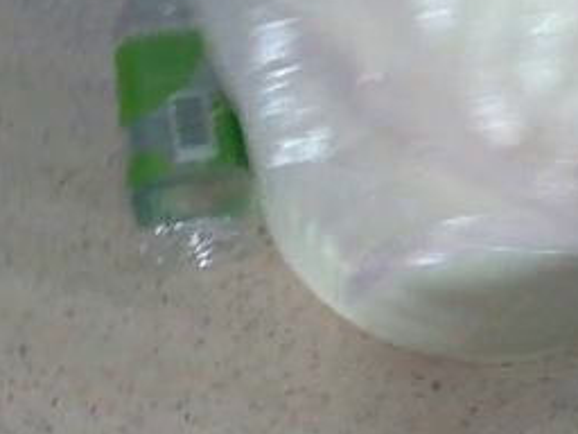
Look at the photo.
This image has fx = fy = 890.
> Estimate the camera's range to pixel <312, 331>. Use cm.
41.0 cm
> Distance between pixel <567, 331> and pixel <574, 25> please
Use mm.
233 mm
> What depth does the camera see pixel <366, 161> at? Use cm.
20.0 cm
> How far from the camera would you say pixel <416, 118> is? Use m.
0.186 m
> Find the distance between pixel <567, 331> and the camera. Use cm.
35.6 cm
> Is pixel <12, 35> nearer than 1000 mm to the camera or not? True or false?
True
